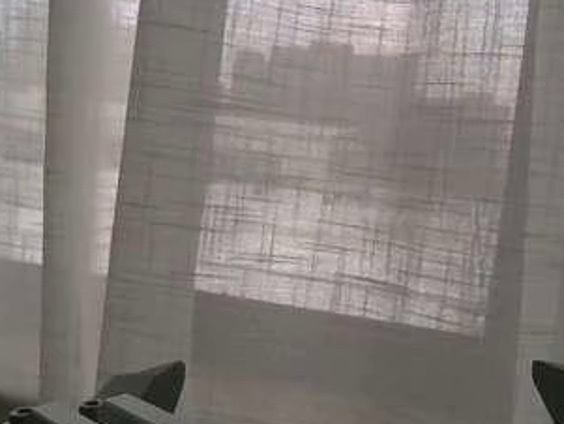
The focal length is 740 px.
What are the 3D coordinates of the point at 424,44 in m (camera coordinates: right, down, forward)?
(0.095, -0.112, 0.489)

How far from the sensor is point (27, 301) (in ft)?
2.080

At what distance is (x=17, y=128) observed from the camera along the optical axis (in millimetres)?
621

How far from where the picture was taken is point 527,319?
469 millimetres

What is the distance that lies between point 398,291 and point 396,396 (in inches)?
2.79

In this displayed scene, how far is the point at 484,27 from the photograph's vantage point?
0.460 m

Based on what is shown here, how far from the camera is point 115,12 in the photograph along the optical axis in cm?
55.2

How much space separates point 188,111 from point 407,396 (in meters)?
0.239

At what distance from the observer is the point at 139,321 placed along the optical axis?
0.498 metres

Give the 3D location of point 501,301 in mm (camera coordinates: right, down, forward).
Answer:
(141, 57, 470)

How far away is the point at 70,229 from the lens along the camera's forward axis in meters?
0.549

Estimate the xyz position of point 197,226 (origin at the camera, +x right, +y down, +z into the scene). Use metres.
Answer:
(-0.056, 0.010, 0.499)

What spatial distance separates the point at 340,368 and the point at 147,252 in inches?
6.06

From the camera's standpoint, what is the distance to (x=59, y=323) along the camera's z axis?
553mm

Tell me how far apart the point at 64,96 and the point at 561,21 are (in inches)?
13.57

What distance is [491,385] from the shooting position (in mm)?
477

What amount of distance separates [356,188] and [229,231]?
0.092 meters

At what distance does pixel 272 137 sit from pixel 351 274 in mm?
108
